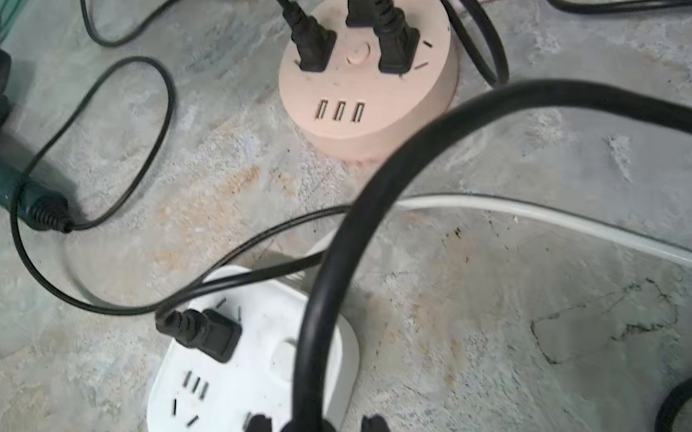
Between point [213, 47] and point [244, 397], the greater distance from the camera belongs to point [213, 47].
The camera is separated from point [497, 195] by 0.229 m.
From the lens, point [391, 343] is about 0.221 m away.
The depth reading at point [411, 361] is 0.215 m.
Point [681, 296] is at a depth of 0.191 m.
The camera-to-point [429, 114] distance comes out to 0.240 m.
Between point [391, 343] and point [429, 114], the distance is 0.118 m.
